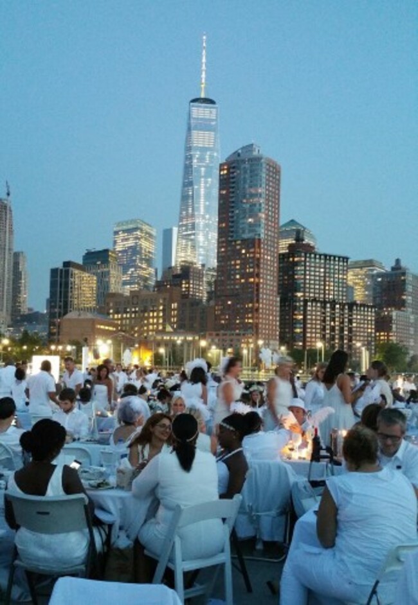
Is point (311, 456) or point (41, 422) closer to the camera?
point (41, 422)

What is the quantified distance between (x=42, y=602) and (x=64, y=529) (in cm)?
104

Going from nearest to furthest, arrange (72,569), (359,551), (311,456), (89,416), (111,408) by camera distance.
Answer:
(359,551), (72,569), (311,456), (89,416), (111,408)

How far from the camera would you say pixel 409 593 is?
2578mm

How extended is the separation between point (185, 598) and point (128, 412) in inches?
118

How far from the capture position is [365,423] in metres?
5.93

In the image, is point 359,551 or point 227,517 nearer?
point 359,551

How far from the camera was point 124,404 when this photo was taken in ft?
24.8

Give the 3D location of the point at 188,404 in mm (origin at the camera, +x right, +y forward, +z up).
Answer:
(-307, 10484, -1546)

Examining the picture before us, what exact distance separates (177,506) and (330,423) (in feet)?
14.1

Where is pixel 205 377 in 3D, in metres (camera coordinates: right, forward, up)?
(-0.06, 11.55, -1.25)

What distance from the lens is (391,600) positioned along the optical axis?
3678 millimetres

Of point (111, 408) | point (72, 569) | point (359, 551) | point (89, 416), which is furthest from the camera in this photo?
point (111, 408)

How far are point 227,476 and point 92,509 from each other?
139 centimetres

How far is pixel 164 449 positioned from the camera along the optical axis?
5105mm

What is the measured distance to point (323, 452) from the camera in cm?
706

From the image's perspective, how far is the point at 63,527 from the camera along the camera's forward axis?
442 centimetres

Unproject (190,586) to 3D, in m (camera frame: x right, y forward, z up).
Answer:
(-0.14, 5.07, -2.08)

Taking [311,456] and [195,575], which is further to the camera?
[311,456]

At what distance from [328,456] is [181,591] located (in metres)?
2.17

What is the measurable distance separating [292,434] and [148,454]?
2263 mm

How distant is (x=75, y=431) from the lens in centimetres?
882

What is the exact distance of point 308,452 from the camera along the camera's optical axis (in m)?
7.48
